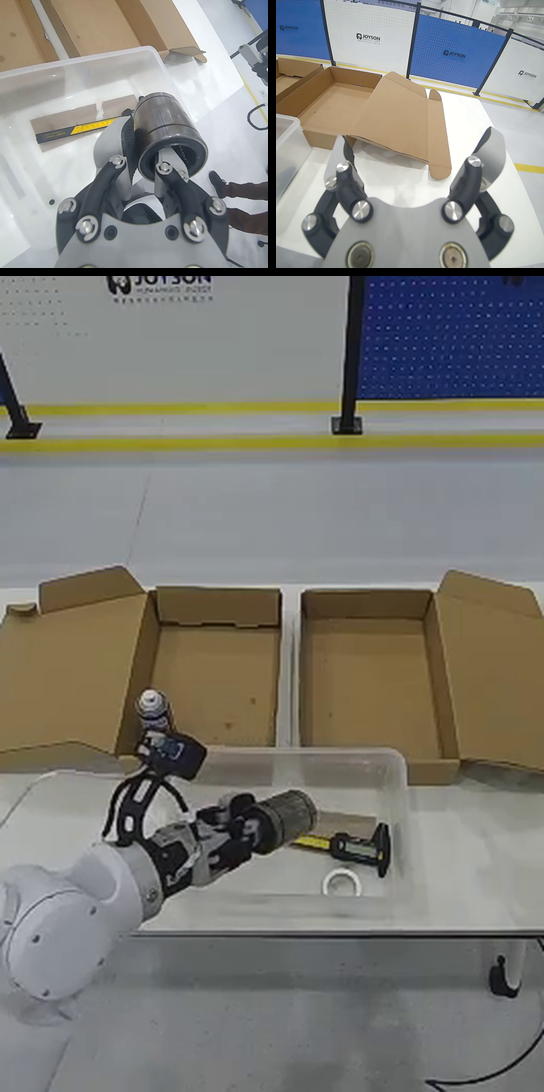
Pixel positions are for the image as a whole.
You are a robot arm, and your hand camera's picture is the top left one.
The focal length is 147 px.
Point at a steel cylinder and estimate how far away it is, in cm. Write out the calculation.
Position in the image: (167, 120)
Endpoints: (135, 139), (197, 130)
Size in the image = √((197 - 135)² + (139 - 130)²) = 63 px
Physical size ≈ 5.0 cm
Distance = focal length · physical size / size in the image = 147 · 5.0 / 63 = 11.7 cm
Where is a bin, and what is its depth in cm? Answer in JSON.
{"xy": [39, 68], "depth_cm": 17.8}
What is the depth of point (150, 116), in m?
0.125
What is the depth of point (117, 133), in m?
0.112
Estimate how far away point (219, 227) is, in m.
0.064
